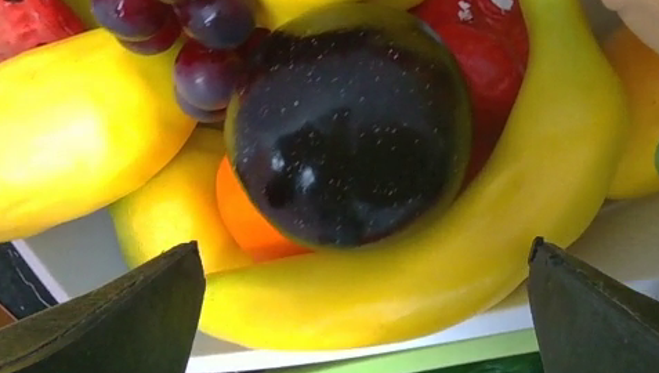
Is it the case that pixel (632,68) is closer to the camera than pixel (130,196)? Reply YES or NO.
YES
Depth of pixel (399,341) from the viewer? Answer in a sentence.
From where the picture was taken, pixel (399,341) is about 181 mm away.
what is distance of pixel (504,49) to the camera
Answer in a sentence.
Looking through the camera, pixel (504,49) is about 180 mm away.
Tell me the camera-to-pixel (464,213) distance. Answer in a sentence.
The camera sees pixel (464,213) at a depth of 162 mm.
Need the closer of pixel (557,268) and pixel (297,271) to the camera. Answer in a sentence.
Between pixel (557,268) and pixel (297,271), the lens is nearest to pixel (557,268).
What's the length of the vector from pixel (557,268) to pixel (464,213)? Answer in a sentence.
A straight line from pixel (557,268) to pixel (464,213) would be 43 mm long.
